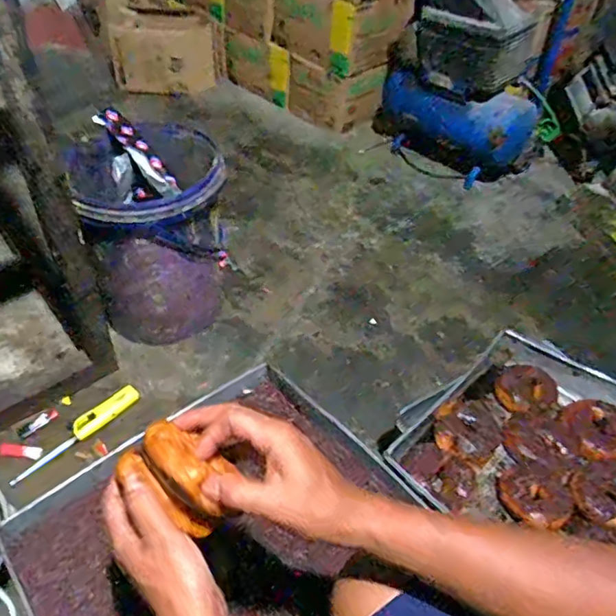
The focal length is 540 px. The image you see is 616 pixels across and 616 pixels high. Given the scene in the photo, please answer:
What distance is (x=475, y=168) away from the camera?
1.739 metres

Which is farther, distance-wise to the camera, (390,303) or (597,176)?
(597,176)

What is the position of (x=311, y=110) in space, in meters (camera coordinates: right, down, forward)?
(0.007, -0.772, 2.145)

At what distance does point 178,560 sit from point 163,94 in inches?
90.15

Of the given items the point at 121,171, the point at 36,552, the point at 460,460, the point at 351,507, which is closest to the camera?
the point at 351,507

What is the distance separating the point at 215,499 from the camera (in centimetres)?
38.4

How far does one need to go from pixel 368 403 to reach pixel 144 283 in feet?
1.745

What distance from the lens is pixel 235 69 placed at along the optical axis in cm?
222.7

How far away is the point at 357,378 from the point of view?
1.183 m

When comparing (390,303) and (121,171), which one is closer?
(121,171)

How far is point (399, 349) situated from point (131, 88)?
1791mm

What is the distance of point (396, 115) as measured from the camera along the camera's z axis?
1879 millimetres

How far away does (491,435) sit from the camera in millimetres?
881

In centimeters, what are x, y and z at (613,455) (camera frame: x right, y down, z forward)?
(44.9, 22.0, 86.4)

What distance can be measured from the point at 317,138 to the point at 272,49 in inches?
17.92

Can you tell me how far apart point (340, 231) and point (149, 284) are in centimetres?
65.8

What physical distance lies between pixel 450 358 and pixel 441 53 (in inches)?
37.40

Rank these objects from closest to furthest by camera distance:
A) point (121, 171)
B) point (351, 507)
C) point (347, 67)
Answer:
point (351, 507) → point (121, 171) → point (347, 67)

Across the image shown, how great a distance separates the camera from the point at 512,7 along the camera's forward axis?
163.1cm

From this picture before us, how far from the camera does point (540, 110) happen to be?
5.605ft

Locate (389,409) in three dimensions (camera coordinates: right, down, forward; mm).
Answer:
(163, 210, 1144)

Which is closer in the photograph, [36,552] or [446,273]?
[36,552]

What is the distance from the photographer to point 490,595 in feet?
1.259
